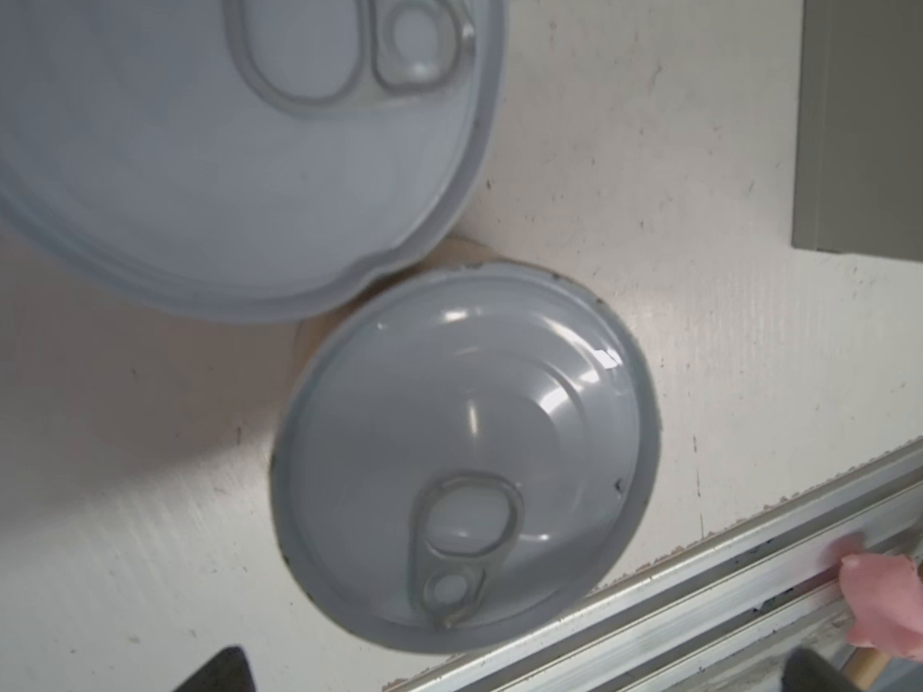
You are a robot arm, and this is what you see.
Along the approach direction, how far is the can lid @ (190, 54) past the fingertips?
Answer:
1.8 centimetres.
Does the ray from the fingers go within 4.7 centimetres of the can lid @ (190, 54)? Return a boolean.
Answer:
False
